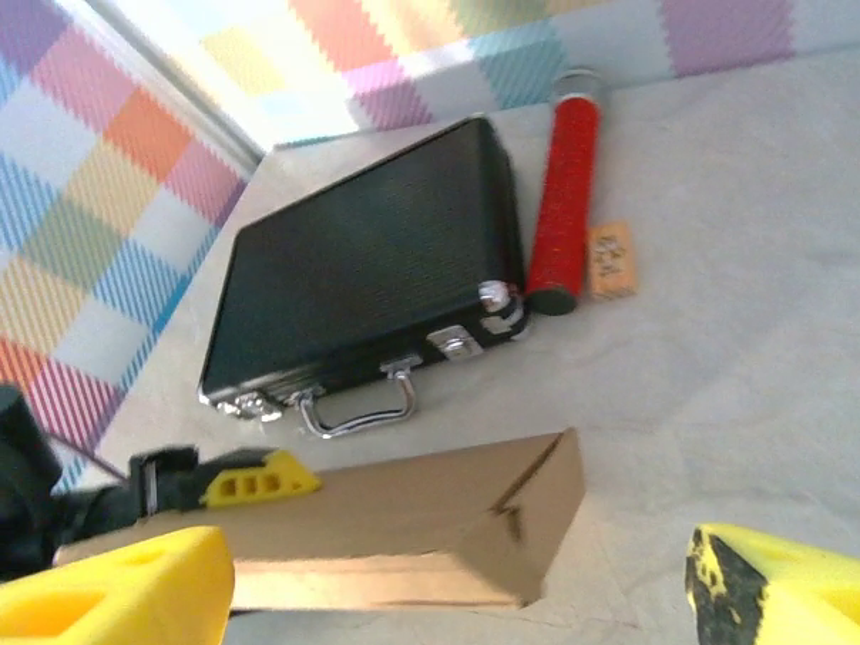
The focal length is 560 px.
If the metal handle slid straight away from the gripper, which way would it move across this image, left or right?
1) left 2) right
1) left
Would a robot be mistaken if it reported that the small tan tag at pixel column 610, row 259 appears right of the metal handle in the camera image?
1) yes 2) no
2) no
In the camera's view, shifting the gripper which way, right or left, would widen the sideways gap to the small tan tag at pixel column 610, row 259?
1) left 2) right
1) left
